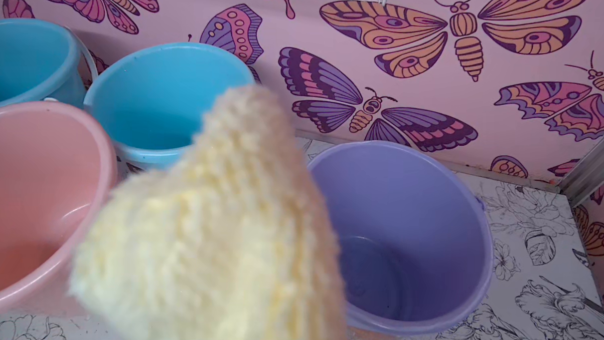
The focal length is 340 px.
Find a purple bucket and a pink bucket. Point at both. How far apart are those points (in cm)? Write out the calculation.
Purple bucket: pixel (409, 228), depth ≈ 45.6 cm
Pink bucket: pixel (0, 207), depth ≈ 39.2 cm
Difference in the image plane ≈ 50.1 cm
Depth difference = 45.6 − 39.2 = 6.4 cm
Distance = √(difference in the image plane² + depth difference²) = √(50.1² + 6.4²) = 50.5 cm
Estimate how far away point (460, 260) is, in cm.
36.6
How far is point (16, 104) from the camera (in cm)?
37.8
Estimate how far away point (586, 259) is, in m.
0.525
